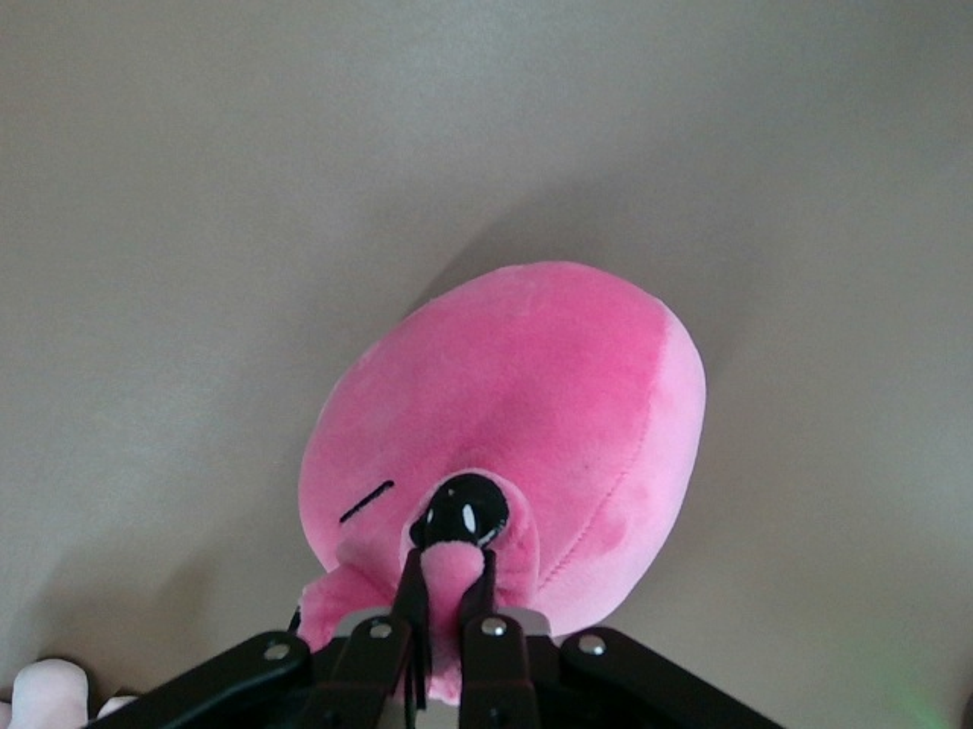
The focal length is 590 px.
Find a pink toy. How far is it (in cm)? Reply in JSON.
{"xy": [545, 380], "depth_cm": 18.3}
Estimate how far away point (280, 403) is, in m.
0.33
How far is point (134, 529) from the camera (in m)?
0.36
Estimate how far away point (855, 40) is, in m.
0.28
